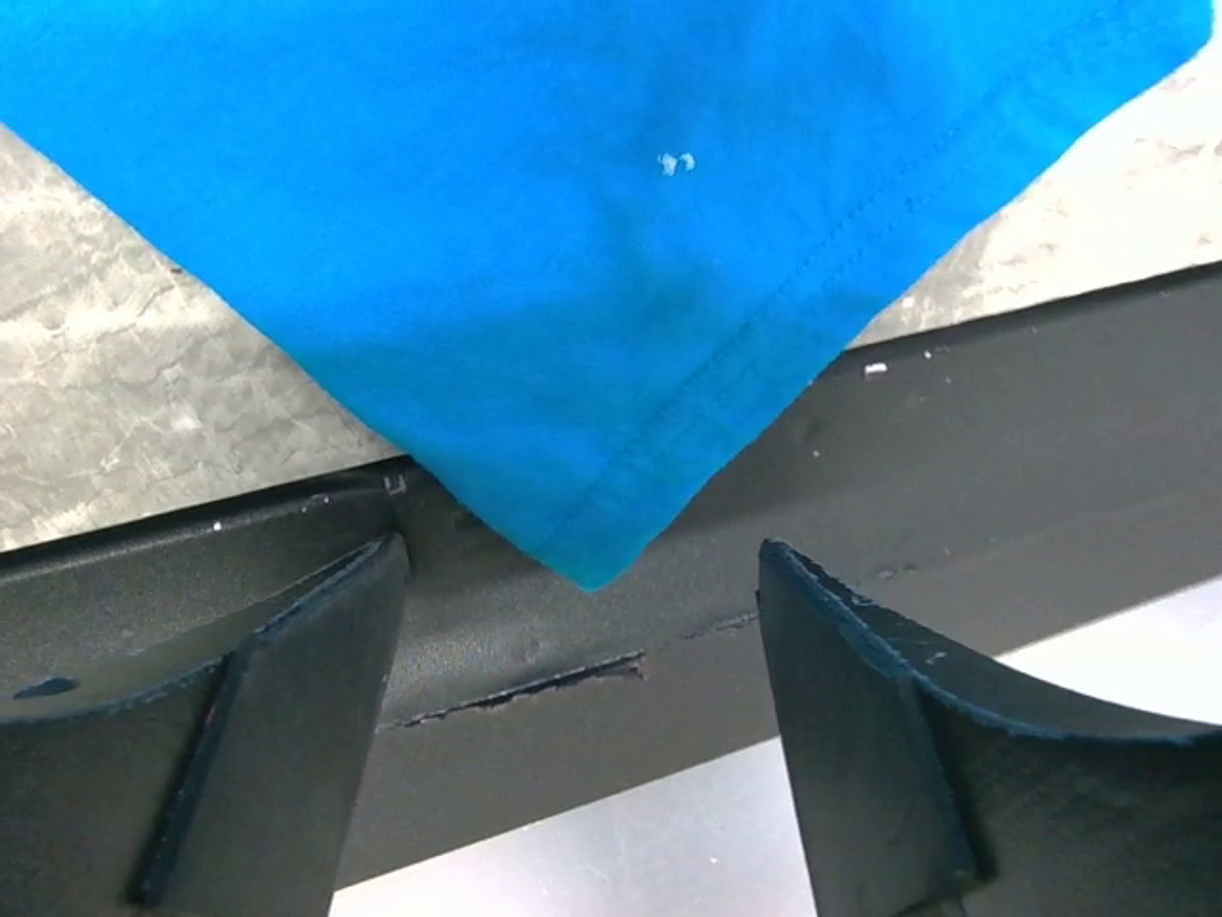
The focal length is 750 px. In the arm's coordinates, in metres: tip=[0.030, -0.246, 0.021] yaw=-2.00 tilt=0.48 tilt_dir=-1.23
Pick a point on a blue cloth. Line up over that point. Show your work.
Blue cloth: at (566, 237)
Spot straight below the gripper: (569, 534)
Gap right in the picture ≈ 0.002 m
Gap up in the picture ≈ 0.059 m
Picture right, in the arm's axes = (cos(yaw), sin(yaw)) = (cos(-2.00), sin(-2.00)) = (-0.416, -0.909)
Picture up, in the arm's axes = (-sin(yaw), cos(yaw)) = (0.909, -0.416)
Move = gap right * picture right + gap up * picture up = 0.002 * (-0.416, -0.909) + 0.059 * (0.909, -0.416) = (0.053, -0.026) m
Goal = tip + move = (0.030, -0.246) + (0.053, -0.026) = (0.083, -0.272) m
Length of the move = sqrt(0.053^2 + (-0.026)^2) = 0.059 m
Already lined up (within 0.02 m)? 0.059 >= 0.02, so no
